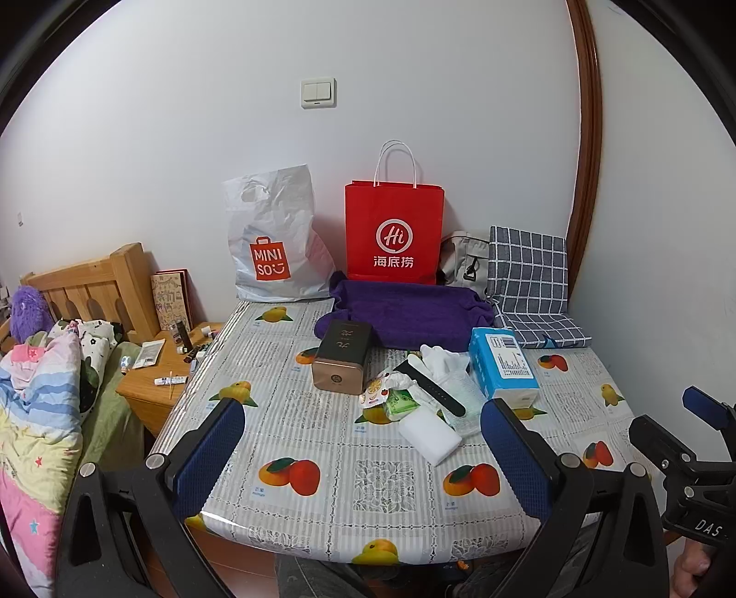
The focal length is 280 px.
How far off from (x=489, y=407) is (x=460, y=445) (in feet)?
1.040

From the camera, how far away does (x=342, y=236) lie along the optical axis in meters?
0.769

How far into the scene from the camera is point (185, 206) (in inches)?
27.57

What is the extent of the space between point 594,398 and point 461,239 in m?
0.493

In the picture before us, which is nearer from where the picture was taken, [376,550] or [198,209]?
[376,550]

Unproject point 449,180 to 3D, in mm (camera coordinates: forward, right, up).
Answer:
(676, 232, 379)

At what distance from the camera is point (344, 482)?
0.326 meters

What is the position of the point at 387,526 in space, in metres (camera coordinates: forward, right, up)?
(0.274, 0.028, -0.248)

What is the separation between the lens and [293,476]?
32.8 centimetres

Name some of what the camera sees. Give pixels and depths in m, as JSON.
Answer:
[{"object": "hard gold tin", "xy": [343, 368], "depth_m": 0.428}, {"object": "green wipes packet", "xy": [400, 403], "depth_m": 0.410}, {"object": "Miniso plastic bag", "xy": [272, 239], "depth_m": 0.561}, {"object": "table", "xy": [322, 460], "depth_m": 0.352}]

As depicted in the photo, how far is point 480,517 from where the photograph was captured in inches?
10.76

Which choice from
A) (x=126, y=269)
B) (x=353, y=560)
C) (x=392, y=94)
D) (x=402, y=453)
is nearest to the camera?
(x=353, y=560)

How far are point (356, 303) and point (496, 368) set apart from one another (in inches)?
14.43

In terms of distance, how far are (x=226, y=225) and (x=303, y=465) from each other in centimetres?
70.7

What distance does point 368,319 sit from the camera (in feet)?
2.055

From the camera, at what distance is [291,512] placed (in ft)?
0.937

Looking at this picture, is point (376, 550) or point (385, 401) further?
point (385, 401)

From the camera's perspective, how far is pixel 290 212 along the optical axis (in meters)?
0.542
